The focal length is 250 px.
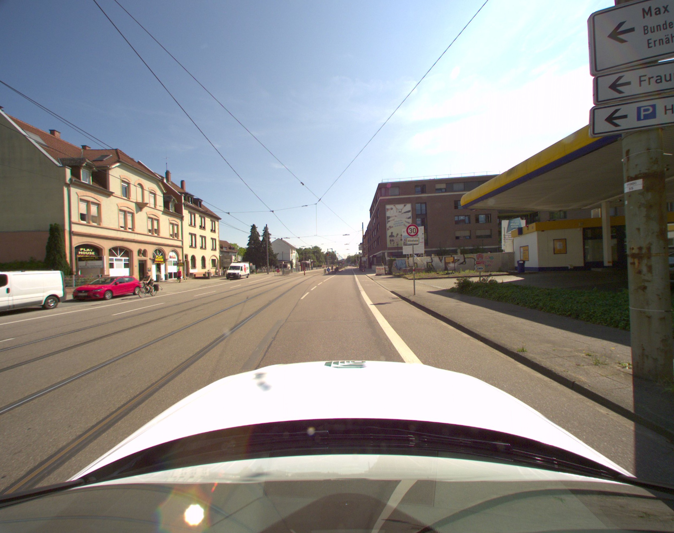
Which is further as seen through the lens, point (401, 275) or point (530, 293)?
point (401, 275)

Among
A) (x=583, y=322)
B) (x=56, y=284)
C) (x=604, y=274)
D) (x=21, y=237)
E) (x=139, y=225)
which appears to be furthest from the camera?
(x=139, y=225)

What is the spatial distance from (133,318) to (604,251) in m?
25.6

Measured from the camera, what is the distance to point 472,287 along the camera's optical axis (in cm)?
1111

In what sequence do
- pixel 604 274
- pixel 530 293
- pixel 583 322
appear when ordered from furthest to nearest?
pixel 604 274
pixel 530 293
pixel 583 322

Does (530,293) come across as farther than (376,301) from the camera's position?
No

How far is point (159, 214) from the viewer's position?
32537 mm

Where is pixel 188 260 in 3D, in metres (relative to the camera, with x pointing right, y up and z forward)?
(-23.42, 0.61, 38.57)

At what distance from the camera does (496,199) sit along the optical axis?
1493cm

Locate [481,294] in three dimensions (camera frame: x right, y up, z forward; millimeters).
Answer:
(5614, -1184, 10143)

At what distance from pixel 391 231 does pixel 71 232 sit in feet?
143

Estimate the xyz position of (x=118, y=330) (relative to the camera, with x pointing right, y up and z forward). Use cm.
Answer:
(-601, -174, 680)

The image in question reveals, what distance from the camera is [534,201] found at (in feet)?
51.8

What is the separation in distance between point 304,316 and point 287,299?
442 centimetres

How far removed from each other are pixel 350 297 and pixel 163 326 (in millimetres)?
7778

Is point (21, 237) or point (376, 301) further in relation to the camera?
point (21, 237)

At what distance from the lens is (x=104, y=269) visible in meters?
24.3

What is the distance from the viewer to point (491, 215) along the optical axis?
157 feet

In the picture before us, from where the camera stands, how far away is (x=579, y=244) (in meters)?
17.3

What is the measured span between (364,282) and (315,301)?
40.2 feet

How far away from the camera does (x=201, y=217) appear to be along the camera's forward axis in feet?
142

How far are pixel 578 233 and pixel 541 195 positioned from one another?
589 cm

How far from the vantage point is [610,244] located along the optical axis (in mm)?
16044
